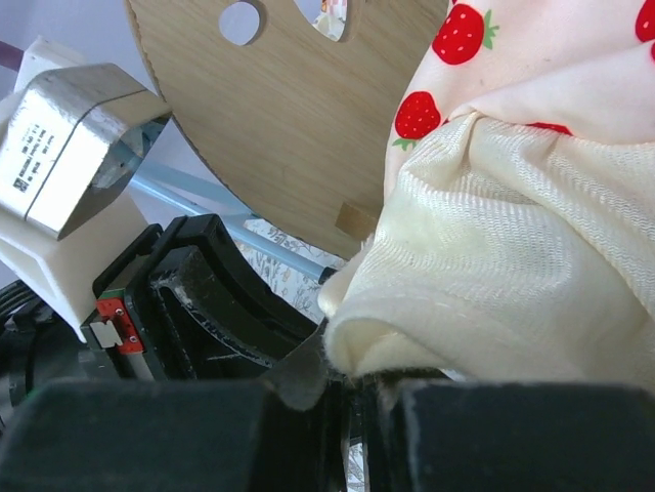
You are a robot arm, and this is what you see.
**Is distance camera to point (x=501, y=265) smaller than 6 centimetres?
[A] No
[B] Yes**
[A] No

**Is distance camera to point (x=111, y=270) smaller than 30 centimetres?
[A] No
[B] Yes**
[B] Yes

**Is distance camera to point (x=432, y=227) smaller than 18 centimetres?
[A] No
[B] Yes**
[B] Yes

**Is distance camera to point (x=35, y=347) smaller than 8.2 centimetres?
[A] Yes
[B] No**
[B] No

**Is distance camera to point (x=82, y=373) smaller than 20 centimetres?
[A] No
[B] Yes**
[B] Yes

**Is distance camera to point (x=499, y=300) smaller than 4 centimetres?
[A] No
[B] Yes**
[A] No

